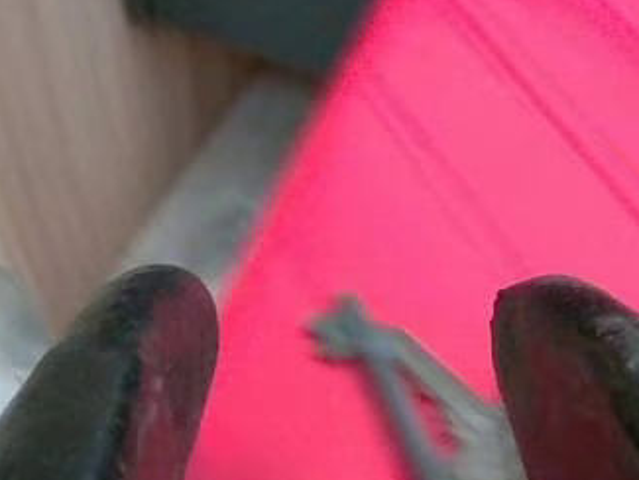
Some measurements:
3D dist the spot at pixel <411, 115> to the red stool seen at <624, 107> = 0.07 m
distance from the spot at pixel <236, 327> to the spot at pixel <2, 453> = 0.12 m
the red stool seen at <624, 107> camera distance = 0.24 m
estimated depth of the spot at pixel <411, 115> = 0.23 m
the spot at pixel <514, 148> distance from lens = 0.23 m
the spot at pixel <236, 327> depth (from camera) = 0.18 m
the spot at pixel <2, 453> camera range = 0.06 m
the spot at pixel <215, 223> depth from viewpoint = 0.81 m
